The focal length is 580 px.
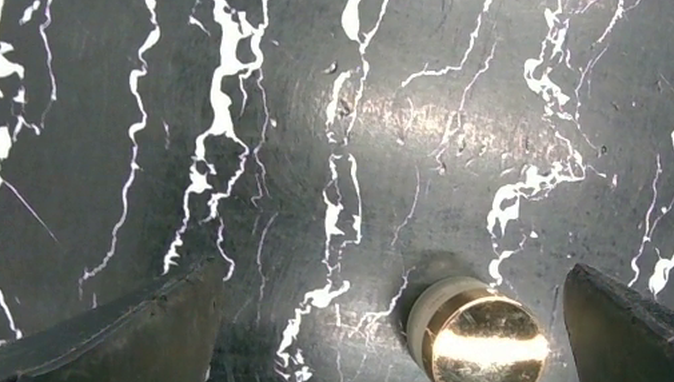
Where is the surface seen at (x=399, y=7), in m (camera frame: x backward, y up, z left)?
(-0.287, 0.091, -0.032)

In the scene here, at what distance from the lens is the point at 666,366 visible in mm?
86

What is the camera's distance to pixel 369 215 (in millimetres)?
290

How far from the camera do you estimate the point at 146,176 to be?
0.28 metres

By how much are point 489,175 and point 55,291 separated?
0.704 feet

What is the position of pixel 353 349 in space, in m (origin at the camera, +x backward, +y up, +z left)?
(-0.292, -0.080, -0.009)

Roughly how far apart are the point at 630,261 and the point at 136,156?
0.871ft

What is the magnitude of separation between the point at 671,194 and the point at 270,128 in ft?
0.75

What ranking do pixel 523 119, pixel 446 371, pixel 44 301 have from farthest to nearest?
pixel 523 119 → pixel 44 301 → pixel 446 371

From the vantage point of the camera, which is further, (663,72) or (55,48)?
(663,72)

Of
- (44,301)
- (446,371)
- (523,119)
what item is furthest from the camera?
(523,119)

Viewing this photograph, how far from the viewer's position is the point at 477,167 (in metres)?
0.30

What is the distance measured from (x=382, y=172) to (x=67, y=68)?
5.91 inches

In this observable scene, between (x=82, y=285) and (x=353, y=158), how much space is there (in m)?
0.14

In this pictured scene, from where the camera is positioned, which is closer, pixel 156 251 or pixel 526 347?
pixel 526 347

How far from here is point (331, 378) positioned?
29.2 centimetres

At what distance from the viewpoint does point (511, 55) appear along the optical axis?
295 millimetres

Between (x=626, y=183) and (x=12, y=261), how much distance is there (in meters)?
0.31

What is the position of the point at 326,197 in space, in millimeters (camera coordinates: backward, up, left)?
(-287, -3, 4)

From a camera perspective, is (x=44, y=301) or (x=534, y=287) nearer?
(x=44, y=301)

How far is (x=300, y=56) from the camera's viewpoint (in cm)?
28.2

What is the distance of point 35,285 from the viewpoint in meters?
0.27

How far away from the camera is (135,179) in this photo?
0.28 metres
